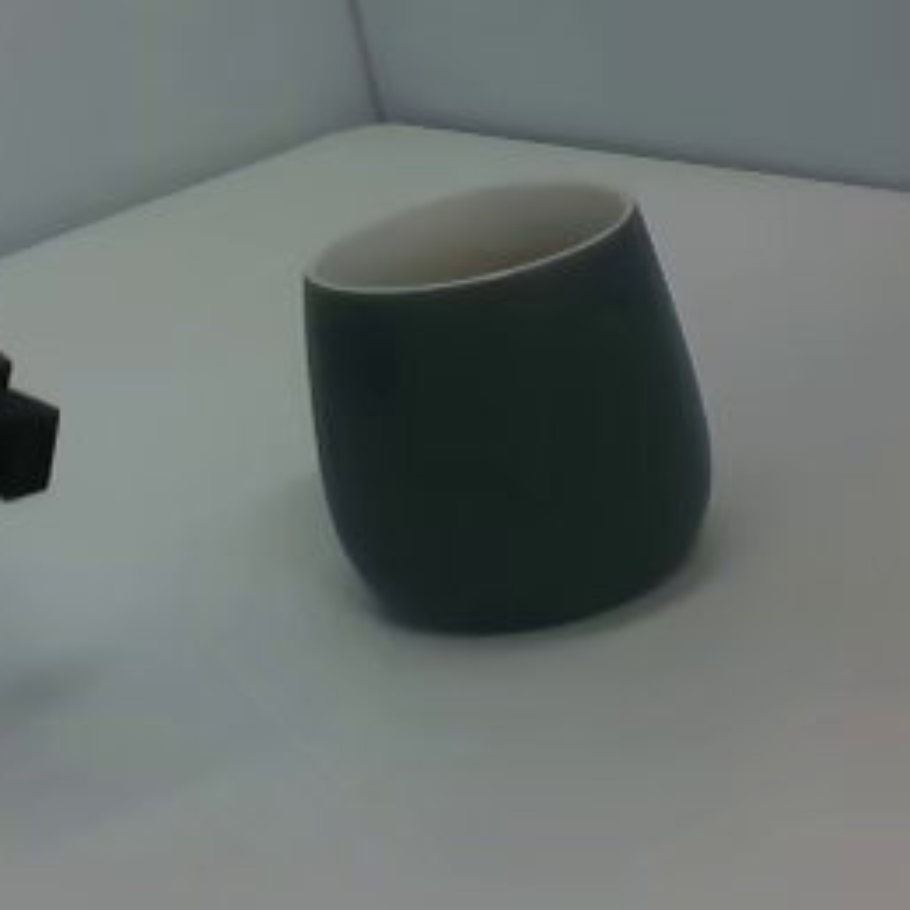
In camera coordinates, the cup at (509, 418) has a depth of 48 cm.
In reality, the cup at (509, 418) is 9 cm wide.
